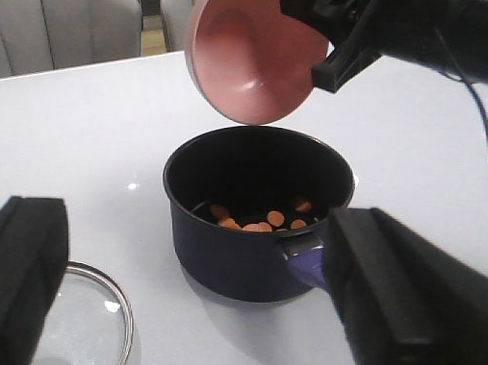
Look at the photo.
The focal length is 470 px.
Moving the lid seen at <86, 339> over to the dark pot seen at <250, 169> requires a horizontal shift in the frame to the right.
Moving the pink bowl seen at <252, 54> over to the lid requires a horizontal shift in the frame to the left.
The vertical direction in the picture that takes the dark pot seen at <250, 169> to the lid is down.
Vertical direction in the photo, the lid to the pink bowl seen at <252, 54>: up.
